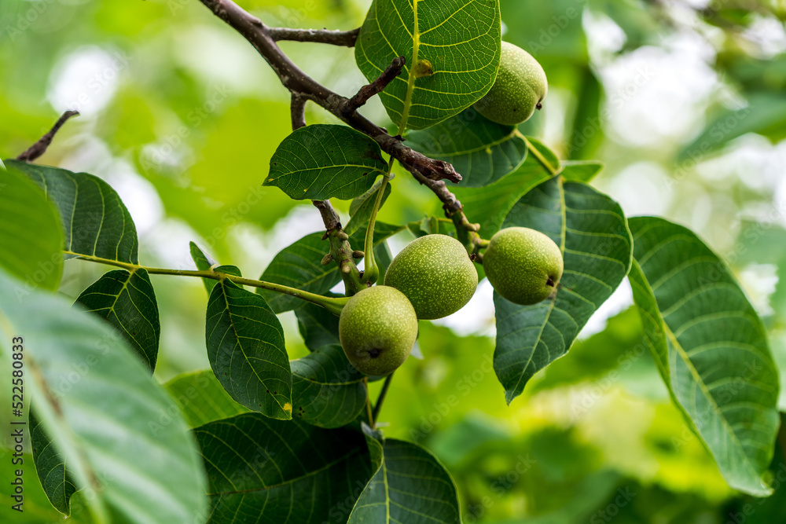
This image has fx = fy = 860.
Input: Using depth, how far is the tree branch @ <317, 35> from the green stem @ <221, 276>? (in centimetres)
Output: It comes to 13.4 centimetres.
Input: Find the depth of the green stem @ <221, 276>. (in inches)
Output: Depth: 15.3 inches.
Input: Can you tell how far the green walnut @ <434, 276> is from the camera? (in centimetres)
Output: About 38.1 centimetres from the camera.
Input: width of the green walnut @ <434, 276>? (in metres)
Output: The green walnut @ <434, 276>: about 0.039 metres.
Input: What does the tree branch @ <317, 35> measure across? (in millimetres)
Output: Maybe 7 millimetres.
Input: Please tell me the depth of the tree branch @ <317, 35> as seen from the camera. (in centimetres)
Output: About 43.1 centimetres.
